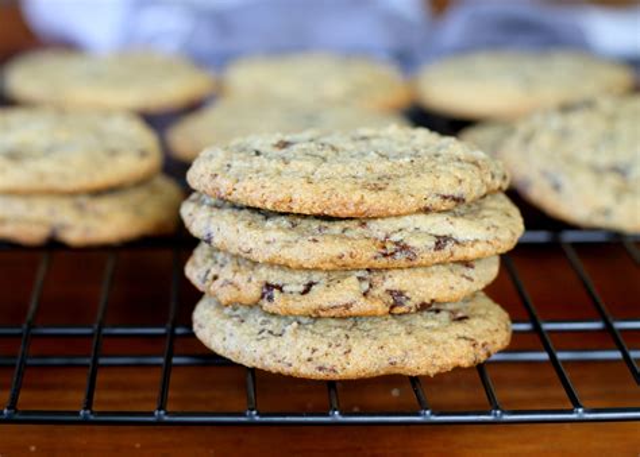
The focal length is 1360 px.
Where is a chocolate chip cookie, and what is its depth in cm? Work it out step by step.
Pixel: (357, 236)
Endpoints: (187, 225), (519, 236)
Apparent size = sqrt((519 - 187)^2 + (236 - 225)^2) = 332 px
Actual size: about 8.9 cm
Distance from the camera = focal length * actual size / apparent size = 1360 * 8.9 / 332 = 36.5 cm
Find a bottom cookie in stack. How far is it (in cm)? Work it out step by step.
Pixel: (355, 339)
Endpoints: (201, 339), (509, 339)
Apparent size = 509 - 201 = 308 px
Actual size: about 8.3 cm
Distance from the camera = focal length * actual size / apparent size = 1360 * 8.3 / 308 = 36.6 cm
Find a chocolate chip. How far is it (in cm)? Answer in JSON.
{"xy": [398, 251], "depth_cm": 35.8}
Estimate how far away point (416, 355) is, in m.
0.362
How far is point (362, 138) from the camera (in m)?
0.401
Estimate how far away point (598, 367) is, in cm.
40.5
